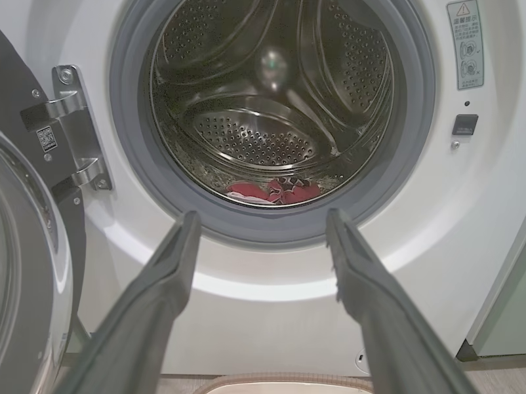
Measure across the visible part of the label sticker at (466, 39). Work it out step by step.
Actual span ≈ 8.2 cm
Edges: (461, 0), (473, 87)
Apparent span = √((473 − 461)² + (87 − 0)²) = 88 px
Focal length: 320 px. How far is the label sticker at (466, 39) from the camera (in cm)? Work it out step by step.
Distance from the camera = focal length × actual span ÷ apparent span = 320 × 8.2 ÷ 88 = 29.8 cm
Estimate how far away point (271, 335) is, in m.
0.497
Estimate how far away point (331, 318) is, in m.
0.472
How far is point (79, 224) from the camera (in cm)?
33.9
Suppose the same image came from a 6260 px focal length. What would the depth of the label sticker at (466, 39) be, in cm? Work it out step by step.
Distance from the camera = focal length × actual span ÷ apparent span = 6260 × 8.2 ÷ 88 = 583.3 cm
